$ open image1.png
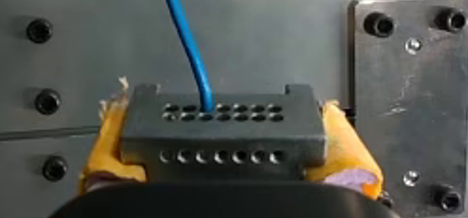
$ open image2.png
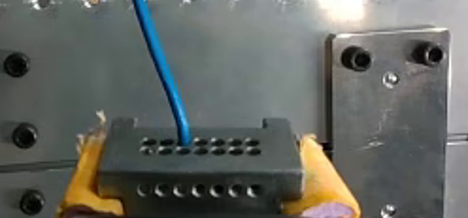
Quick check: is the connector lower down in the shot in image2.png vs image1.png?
yes
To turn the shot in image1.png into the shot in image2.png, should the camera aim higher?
yes
